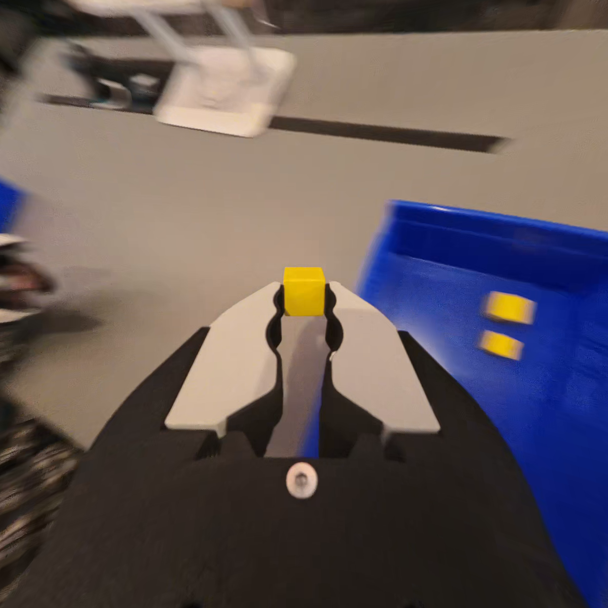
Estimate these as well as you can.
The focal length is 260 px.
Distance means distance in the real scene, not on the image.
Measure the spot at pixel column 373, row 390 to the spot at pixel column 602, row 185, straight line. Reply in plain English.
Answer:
Around 41 cm, point to point.
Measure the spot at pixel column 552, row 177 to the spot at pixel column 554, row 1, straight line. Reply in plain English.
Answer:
Around 156 cm, point to point.
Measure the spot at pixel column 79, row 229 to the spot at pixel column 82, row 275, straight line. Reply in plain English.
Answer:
Around 10 cm, point to point.
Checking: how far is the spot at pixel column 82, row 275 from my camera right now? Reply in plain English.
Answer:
Close to 47 cm.
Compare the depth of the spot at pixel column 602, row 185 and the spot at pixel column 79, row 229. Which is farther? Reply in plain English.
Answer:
the spot at pixel column 79, row 229
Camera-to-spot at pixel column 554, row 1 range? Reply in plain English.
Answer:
The spot at pixel column 554, row 1 sits about 107 cm away.
